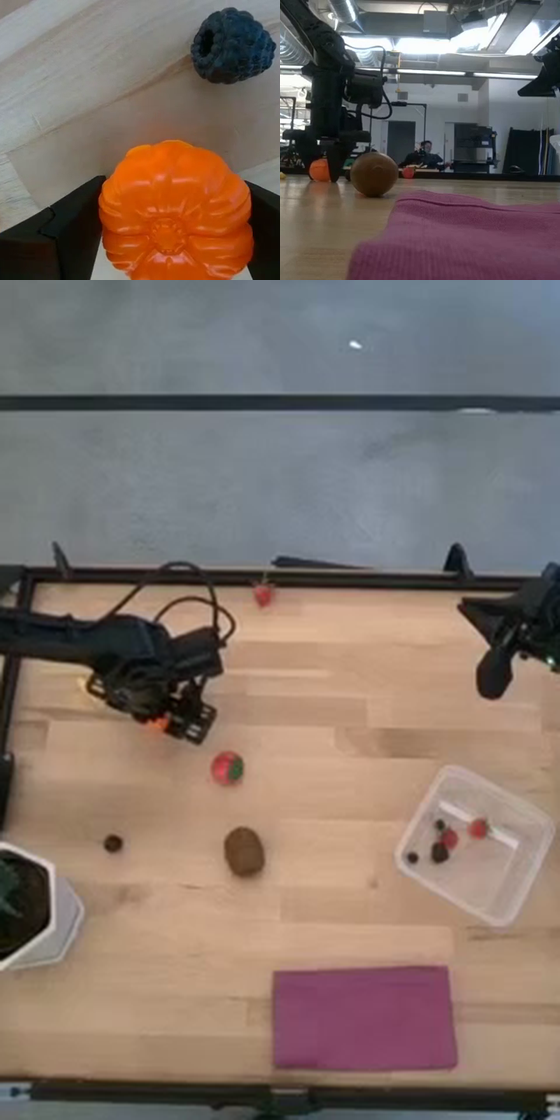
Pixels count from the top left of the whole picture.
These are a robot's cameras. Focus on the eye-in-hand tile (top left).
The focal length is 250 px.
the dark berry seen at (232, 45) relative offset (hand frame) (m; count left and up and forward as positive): -0.02, 0.06, -0.02
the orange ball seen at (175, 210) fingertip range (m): 0.04
